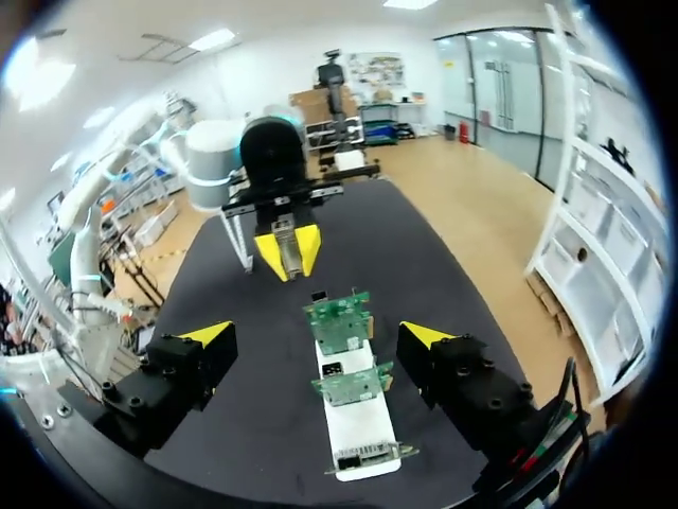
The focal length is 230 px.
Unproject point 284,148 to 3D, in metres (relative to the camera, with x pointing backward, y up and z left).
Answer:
(-0.215, 0.102, 0.042)

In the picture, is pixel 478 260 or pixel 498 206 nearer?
pixel 478 260

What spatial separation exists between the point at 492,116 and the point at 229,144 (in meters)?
4.007

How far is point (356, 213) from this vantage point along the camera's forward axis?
1.925 ft

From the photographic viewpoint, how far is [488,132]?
102.24 inches

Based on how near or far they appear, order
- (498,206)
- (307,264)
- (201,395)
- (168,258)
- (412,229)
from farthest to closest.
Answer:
(168,258), (498,206), (412,229), (307,264), (201,395)

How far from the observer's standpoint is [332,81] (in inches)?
65.71

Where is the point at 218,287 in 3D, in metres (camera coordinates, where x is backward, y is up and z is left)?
(-0.457, -0.092, 0.237)

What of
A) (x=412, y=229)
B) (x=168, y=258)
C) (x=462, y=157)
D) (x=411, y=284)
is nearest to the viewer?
(x=411, y=284)

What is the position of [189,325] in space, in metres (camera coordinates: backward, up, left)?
(-0.384, -0.163, 0.282)

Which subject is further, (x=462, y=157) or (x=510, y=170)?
(x=462, y=157)

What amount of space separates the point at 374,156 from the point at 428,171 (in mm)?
875

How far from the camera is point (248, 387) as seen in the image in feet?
0.910

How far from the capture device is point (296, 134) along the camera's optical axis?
208 mm

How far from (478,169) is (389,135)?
1558mm

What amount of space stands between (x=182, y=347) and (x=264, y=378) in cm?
28.0

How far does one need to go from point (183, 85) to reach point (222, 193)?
12.993 ft

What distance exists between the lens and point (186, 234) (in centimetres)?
226.6

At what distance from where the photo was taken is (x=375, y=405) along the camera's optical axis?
0.761 feet

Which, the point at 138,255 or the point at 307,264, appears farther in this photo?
the point at 138,255

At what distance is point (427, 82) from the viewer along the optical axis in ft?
9.781

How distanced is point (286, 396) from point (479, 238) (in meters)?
1.707

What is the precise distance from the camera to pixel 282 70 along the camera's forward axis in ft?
8.608
